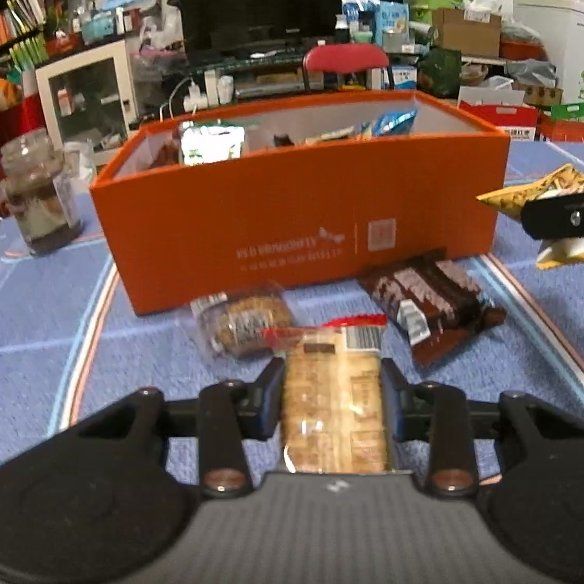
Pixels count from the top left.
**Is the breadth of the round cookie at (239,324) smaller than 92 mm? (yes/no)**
Yes.

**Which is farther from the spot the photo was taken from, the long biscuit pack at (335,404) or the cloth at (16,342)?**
cloth

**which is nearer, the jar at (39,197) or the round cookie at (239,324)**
round cookie

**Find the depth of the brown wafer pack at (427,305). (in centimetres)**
22.4

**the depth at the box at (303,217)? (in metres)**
0.244

